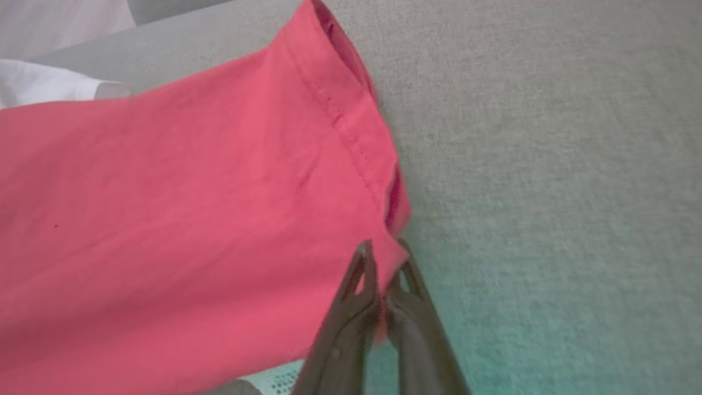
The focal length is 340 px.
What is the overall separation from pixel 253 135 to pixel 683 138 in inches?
7.23

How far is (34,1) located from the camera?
1.366 metres

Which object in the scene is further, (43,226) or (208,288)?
(43,226)

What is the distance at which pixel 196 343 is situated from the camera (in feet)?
0.403

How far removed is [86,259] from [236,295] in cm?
6.5

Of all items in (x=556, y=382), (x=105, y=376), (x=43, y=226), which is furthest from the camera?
(x=43, y=226)

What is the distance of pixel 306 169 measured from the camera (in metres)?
0.135

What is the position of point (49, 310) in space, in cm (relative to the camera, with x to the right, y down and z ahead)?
(-11.6, 4.4, 13.3)

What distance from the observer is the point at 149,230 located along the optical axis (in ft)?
0.466

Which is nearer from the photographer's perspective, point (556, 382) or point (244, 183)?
point (556, 382)

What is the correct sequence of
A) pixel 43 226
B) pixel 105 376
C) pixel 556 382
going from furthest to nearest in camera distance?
pixel 43 226 → pixel 105 376 → pixel 556 382

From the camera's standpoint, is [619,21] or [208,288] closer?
[208,288]

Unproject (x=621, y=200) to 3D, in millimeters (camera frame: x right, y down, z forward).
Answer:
(107, 1, 126)

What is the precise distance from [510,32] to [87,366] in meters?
0.246

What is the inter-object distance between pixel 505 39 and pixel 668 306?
0.146 metres

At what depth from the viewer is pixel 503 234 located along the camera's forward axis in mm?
130

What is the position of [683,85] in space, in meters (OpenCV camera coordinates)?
(0.153, -0.052, 0.144)

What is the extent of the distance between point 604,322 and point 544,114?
92mm

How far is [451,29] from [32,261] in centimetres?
23.0

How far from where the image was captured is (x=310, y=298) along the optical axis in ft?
0.395

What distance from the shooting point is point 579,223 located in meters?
0.125

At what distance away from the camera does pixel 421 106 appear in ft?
0.556

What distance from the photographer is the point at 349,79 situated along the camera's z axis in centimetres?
14.3
